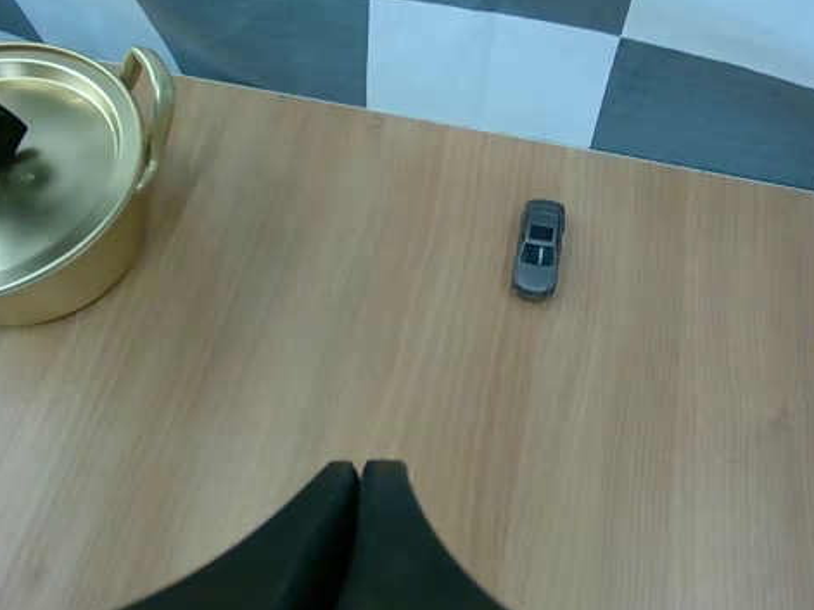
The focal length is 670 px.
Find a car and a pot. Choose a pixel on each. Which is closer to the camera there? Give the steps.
Car: at (538, 246), depth ≈ 39.9 cm
Pot: at (12, 265), depth ≈ 32.9 cm
Comparison: 32.9 < 39.9
Answer: pot
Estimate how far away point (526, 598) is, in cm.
33.2
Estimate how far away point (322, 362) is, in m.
0.385
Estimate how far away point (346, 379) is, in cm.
38.0
